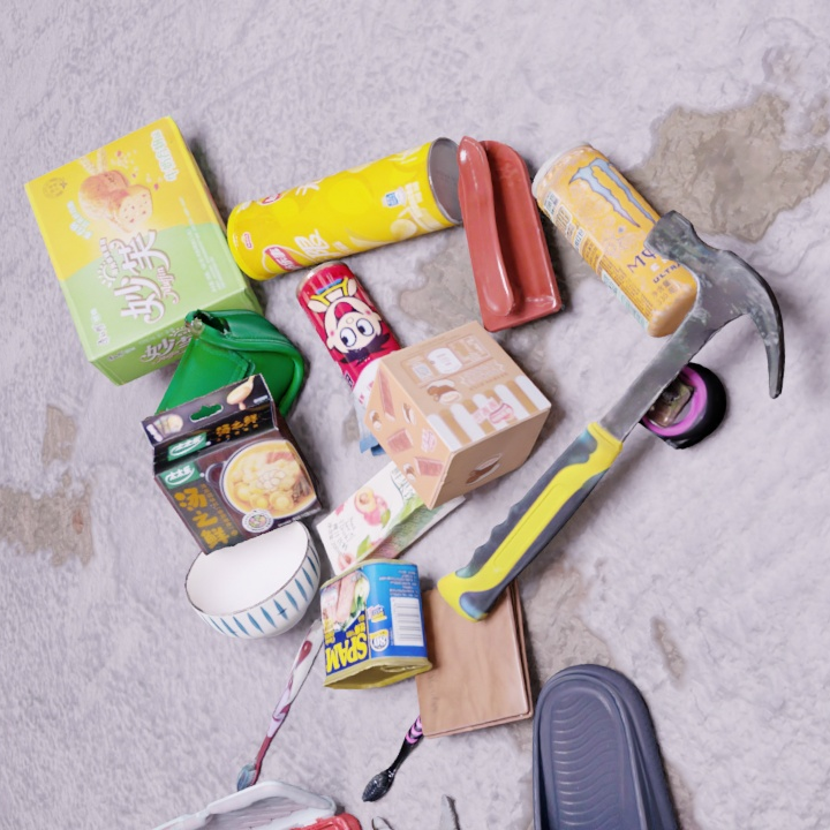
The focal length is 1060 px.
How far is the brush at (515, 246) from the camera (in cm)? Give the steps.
Opposite edges: (487, 140), (524, 324)
Actual size across the line of sight ≈ 14.1 cm
Size in the image = √((524 - 487)² + (324 - 140)²) = 188 px
Depth = focal length × actual size / size in the image = 1060 × 14.1 / 188 = 79.5 cm
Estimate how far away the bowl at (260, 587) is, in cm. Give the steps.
Opposite edges: (189, 601), (319, 557)
Actual size across the line of sight ≈ 11.9 cm
Size in the image = √((319 - 189)² + (601 - 557)²) = 137 px
Depth = focal length × actual size / size in the image = 1060 × 11.9 / 137 = 92.1 cm
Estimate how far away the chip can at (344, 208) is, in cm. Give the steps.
Opposite edges: (228, 244), (457, 179)
Actual size across the line of sight ≈ 19.9 cm
Size in the image = √((457 - 228)² + (244 - 179)²) = 238 px
Depth = focal length × actual size / size in the image = 1060 × 19.9 / 238 = 88.6 cm
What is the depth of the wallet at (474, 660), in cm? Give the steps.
Opposite edges: (436, 588), (436, 737)
Actual size across the line of sight ≈ 11.5 cm
Size in the image = 737 - 588 = 149 px
Depth = focal length × actual size / size in the image = 1060 × 11.5 / 149 = 81.8 cm
